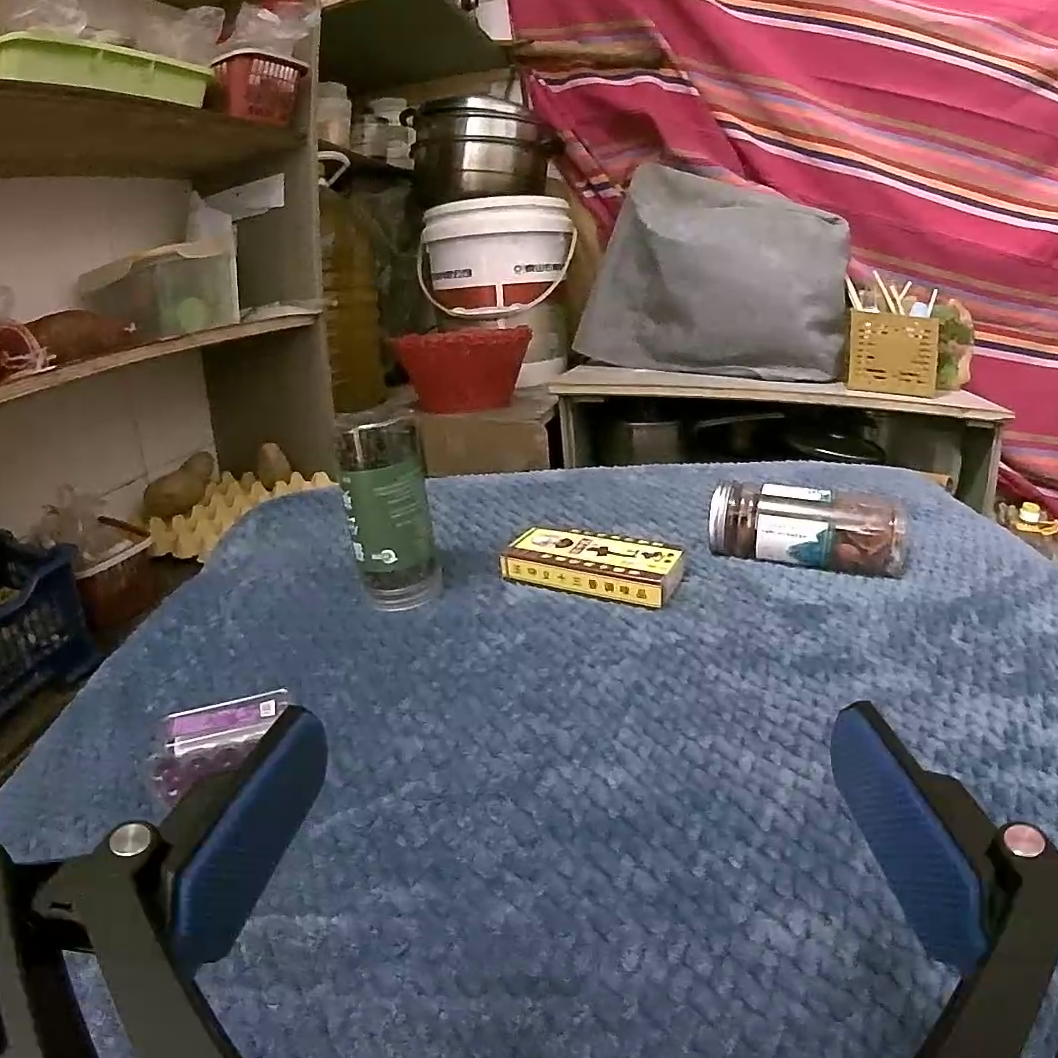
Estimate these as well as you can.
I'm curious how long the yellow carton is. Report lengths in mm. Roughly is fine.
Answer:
Roughly 128 millimetres at its longest.
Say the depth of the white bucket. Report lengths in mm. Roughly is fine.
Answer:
Estimated at 1042 millimetres.
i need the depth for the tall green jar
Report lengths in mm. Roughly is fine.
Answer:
The tall green jar sits about 384 millimetres away.
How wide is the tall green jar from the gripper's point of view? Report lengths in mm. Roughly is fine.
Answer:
I'd put it at 55 millimetres.
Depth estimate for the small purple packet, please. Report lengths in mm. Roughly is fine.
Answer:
263 millimetres from the camera.
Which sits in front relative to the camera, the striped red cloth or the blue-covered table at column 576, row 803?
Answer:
It looks like the blue-covered table is nearer.
